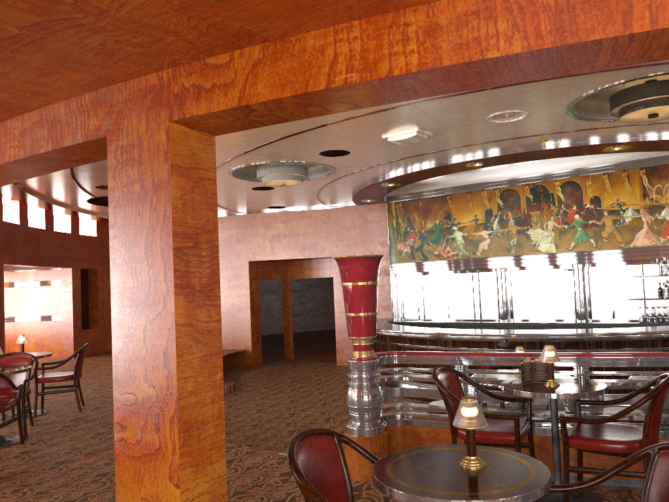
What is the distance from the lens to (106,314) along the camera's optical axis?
14406 millimetres

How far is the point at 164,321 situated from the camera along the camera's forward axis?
2.15 m

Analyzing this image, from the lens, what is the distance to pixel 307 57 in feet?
6.25

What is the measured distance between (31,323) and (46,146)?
495 inches

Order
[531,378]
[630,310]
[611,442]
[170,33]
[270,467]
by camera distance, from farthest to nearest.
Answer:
[630,310], [270,467], [531,378], [611,442], [170,33]

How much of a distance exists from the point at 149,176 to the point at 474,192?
993 cm

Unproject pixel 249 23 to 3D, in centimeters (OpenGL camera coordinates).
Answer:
(-27, 74, -182)

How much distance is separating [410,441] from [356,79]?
3.28 meters

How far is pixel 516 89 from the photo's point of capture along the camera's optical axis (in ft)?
18.1

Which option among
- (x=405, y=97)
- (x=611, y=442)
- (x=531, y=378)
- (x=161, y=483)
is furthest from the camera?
(x=531, y=378)

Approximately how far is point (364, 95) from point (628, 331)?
6848 mm

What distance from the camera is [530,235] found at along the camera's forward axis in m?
10.8

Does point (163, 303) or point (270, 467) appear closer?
point (163, 303)

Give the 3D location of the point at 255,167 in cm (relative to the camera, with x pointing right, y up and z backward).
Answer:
(-132, 151, -960)

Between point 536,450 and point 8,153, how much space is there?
370 cm

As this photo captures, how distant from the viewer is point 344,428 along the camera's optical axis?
7322 millimetres

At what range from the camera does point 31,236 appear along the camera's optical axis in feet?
38.2

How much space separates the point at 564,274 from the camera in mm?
10611

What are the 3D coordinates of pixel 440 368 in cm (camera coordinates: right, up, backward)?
(74, -77, -405)

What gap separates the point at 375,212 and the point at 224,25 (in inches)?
430

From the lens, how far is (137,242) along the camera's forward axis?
7.32 feet

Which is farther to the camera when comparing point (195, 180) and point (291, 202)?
point (291, 202)

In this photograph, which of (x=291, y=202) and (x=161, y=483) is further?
(x=291, y=202)
